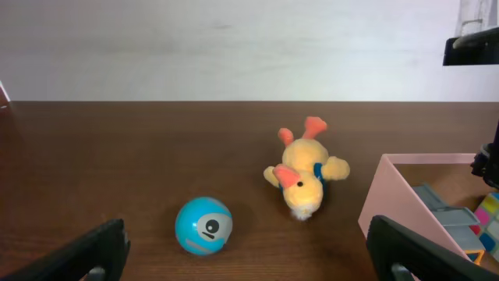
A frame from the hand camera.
Which is nearer the gripper: the round blue-and-grey toy, or the multicoloured puzzle cube? Reply in plain English. Answer: I'd say the round blue-and-grey toy.
